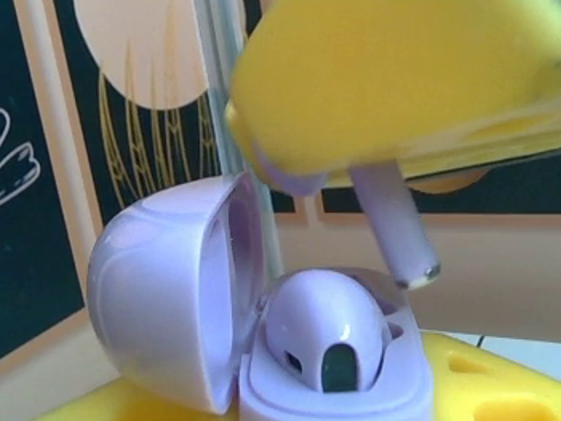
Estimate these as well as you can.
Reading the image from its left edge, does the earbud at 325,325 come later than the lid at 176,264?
yes
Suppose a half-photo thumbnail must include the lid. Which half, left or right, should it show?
left
